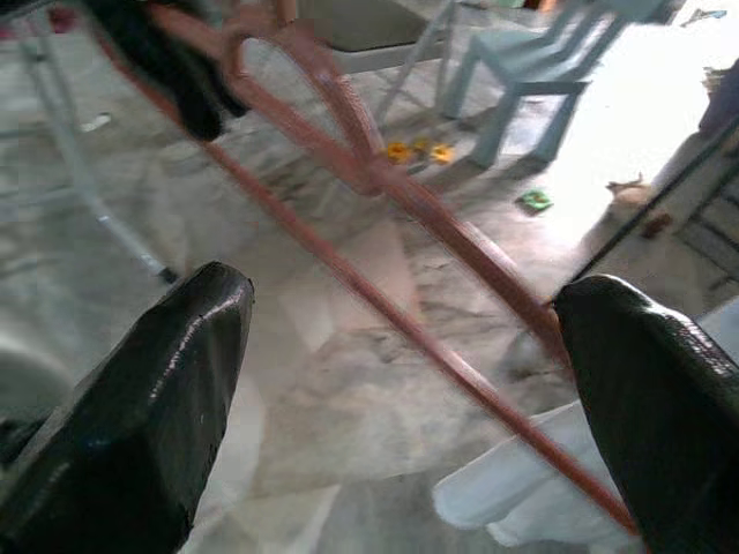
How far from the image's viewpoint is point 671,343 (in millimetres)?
70

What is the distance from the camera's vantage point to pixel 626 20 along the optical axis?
119.5cm

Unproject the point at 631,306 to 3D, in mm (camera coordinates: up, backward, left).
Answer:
(-6, -80, -45)

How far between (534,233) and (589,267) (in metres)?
0.324

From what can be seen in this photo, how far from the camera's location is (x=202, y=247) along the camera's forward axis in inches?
41.82

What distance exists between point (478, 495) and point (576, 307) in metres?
0.545

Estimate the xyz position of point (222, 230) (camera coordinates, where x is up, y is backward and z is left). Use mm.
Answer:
(99, -1099, 345)

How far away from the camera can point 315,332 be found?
0.972 metres

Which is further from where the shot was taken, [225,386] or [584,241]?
[584,241]

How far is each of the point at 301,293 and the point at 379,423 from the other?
321 mm

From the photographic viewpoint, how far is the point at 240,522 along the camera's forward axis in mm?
764

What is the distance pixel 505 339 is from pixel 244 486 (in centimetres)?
60.6

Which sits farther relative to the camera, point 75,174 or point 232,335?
point 75,174

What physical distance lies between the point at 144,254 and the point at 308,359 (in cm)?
41.7

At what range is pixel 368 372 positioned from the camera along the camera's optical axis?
93.7cm

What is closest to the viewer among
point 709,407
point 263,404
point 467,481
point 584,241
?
point 709,407

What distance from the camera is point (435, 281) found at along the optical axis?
1.103m

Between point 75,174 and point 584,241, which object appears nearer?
point 75,174

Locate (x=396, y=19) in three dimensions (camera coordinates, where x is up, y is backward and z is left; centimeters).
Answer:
(56.1, -103.2, -6.1)

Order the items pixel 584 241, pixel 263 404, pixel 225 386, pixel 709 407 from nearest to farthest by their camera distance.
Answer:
pixel 709 407, pixel 225 386, pixel 263 404, pixel 584 241

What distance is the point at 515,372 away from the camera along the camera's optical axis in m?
0.991

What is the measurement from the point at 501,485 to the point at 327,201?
81.8 cm

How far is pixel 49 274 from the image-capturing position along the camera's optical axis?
0.978m
